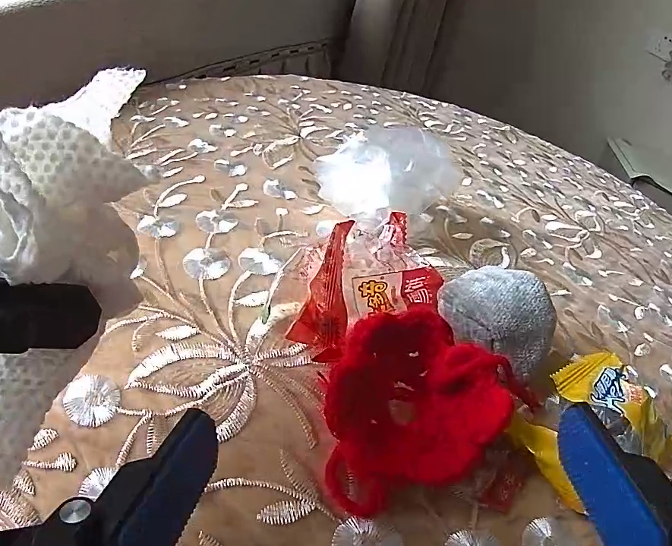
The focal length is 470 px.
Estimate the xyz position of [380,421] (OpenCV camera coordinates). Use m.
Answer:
(0.015, 0.051, 0.154)

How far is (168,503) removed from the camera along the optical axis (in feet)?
0.272

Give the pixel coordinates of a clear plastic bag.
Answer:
(386,172)

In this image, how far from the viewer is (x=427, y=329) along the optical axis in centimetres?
17.7

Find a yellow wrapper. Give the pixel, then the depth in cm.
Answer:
[617,399], 15.2 cm

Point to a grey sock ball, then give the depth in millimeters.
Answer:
(500, 320), 180 millimeters

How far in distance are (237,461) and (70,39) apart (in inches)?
16.37

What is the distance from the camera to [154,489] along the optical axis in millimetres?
80

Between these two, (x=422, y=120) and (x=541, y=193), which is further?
(x=422, y=120)

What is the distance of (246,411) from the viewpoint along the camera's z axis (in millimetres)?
174

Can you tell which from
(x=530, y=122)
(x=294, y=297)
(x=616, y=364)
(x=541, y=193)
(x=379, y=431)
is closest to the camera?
(x=379, y=431)

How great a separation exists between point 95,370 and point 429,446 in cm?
13.6

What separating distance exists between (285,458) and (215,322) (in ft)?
0.243

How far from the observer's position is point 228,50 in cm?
60.5

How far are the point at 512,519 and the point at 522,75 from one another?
4.442 ft

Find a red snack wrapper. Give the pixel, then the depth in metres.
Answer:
[367,293], 0.190 metres

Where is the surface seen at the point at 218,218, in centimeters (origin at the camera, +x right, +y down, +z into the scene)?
(-7.0, -3.2, 27.0)

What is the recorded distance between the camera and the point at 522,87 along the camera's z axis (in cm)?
123.7

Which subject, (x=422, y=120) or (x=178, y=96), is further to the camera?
(x=422, y=120)

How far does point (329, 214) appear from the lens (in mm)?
297

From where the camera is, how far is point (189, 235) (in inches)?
10.02
